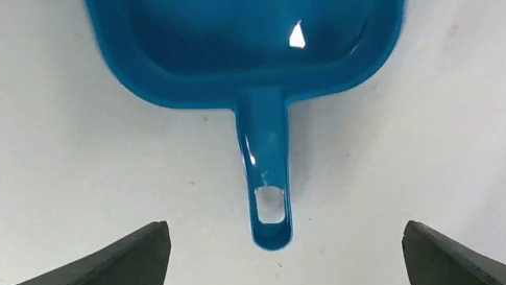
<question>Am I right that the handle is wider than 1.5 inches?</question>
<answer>No.</answer>
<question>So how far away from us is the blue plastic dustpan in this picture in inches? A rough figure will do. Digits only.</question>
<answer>6</answer>
